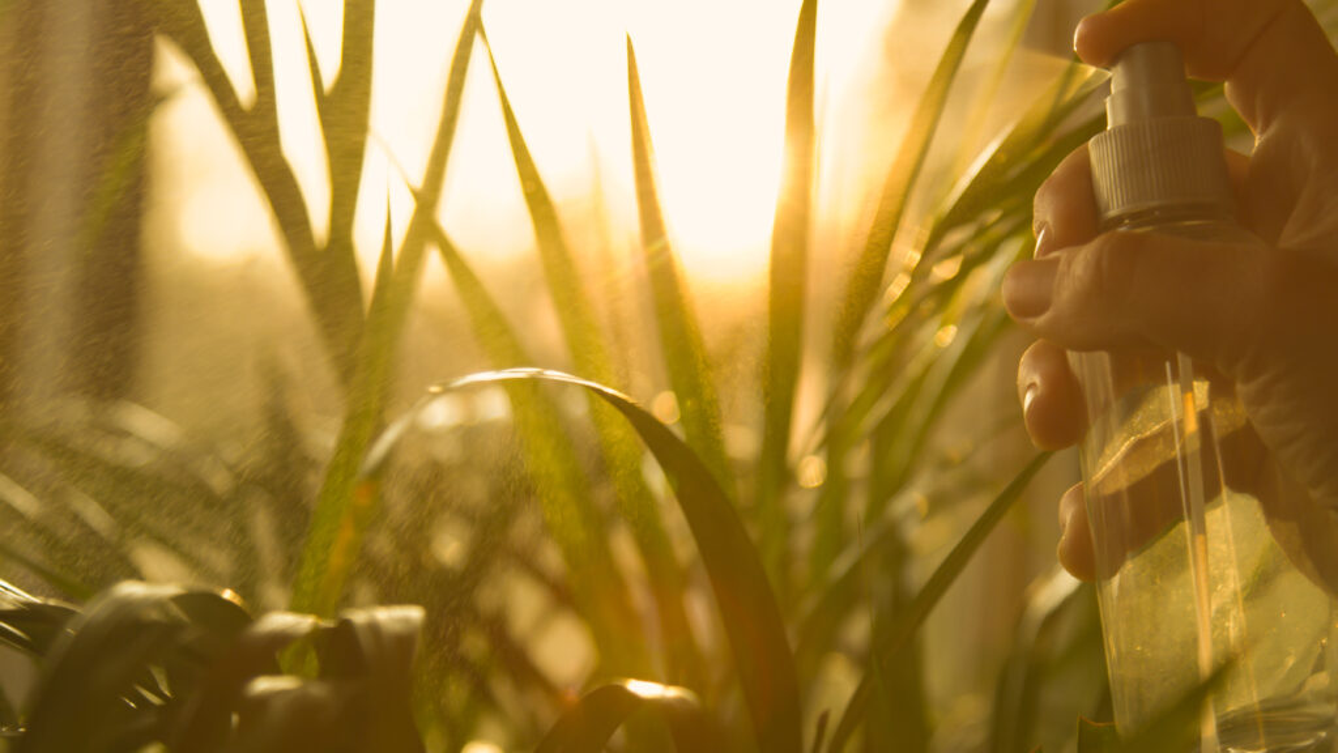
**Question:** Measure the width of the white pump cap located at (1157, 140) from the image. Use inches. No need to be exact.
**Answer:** 1 inch

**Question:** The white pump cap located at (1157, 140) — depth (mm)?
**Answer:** 212 millimeters

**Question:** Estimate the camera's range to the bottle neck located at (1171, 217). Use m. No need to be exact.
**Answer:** 0.22 meters

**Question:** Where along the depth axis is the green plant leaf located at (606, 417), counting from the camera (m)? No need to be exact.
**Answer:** 0.24 meters

